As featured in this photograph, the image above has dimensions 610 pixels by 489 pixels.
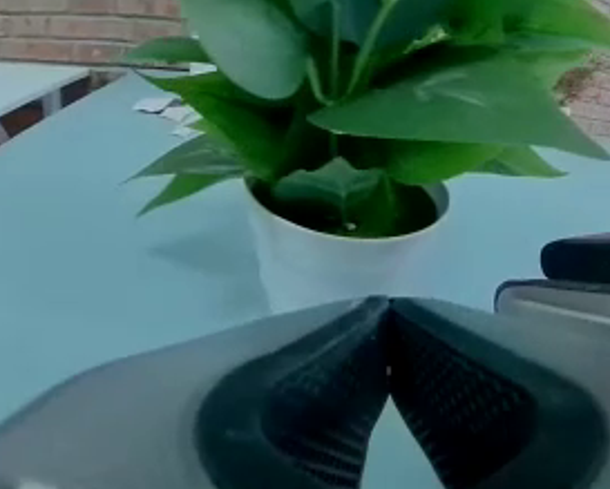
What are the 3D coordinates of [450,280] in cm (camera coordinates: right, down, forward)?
(10.8, 3.1, 24.6)

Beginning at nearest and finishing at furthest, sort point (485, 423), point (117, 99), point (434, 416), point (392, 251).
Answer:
point (485, 423) < point (434, 416) < point (392, 251) < point (117, 99)

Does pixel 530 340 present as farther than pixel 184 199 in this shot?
No

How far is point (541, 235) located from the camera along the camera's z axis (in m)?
0.291

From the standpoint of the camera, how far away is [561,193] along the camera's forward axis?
0.371 metres

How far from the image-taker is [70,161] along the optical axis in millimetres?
336

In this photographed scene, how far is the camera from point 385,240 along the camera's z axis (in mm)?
130

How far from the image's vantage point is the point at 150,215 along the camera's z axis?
0.933 feet

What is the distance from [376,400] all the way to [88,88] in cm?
89.6

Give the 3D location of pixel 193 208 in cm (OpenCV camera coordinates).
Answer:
(-9.8, -2.8, 29.8)

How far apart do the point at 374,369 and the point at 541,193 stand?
394mm

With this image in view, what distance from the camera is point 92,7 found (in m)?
0.599

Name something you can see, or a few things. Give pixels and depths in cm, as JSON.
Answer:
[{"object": "white pot", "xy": [334, 255], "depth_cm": 13.6}]

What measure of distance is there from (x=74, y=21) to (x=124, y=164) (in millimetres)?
593

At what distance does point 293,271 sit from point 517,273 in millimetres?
202

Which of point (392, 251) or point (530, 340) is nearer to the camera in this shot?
point (530, 340)

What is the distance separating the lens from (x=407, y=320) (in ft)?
0.325

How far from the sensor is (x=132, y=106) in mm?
486
